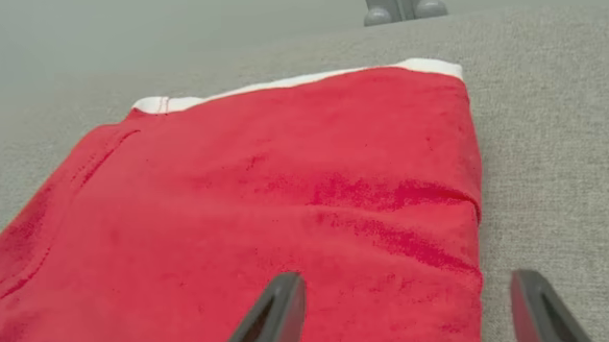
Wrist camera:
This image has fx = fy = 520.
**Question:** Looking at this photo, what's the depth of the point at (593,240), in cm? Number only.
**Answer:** 17.5

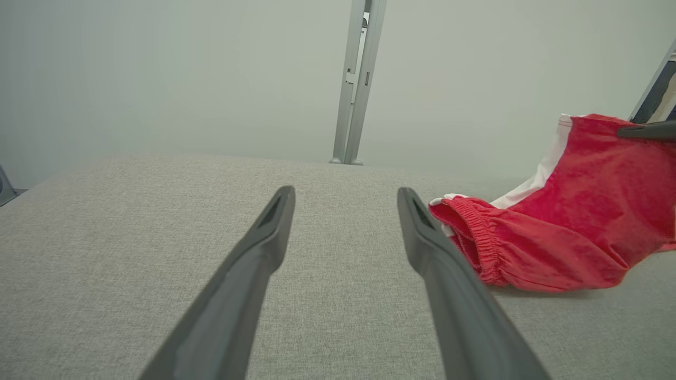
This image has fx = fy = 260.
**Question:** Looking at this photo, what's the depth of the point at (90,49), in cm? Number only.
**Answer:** 59.5

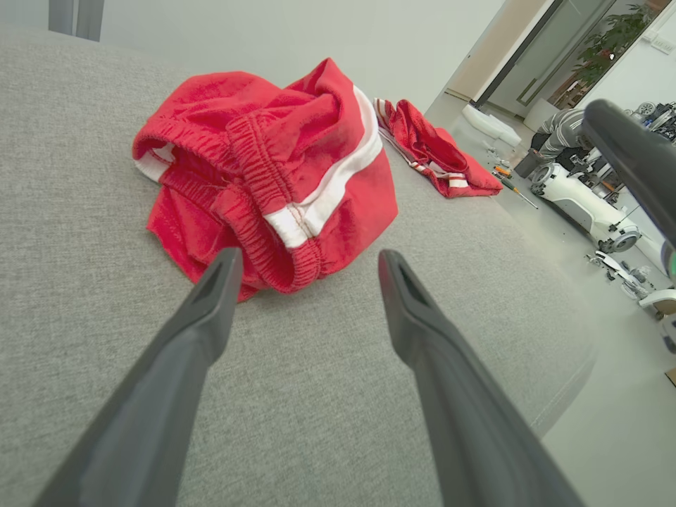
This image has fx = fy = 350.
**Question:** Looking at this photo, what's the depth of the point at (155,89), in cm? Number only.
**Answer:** 27.6

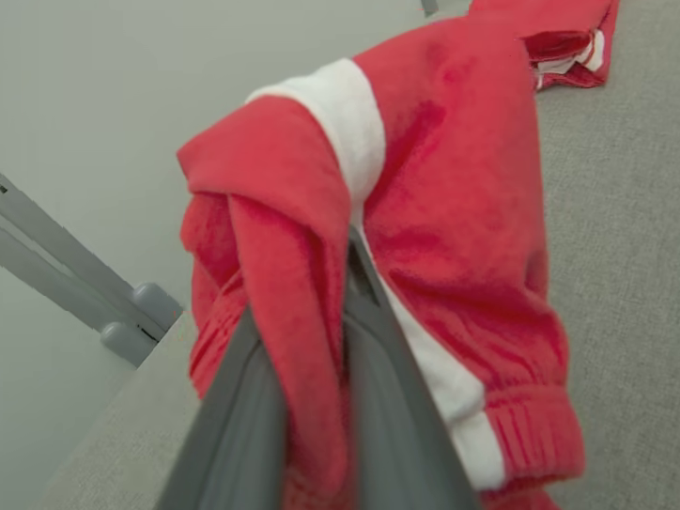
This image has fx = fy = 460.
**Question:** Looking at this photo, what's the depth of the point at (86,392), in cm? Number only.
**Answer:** 65.9

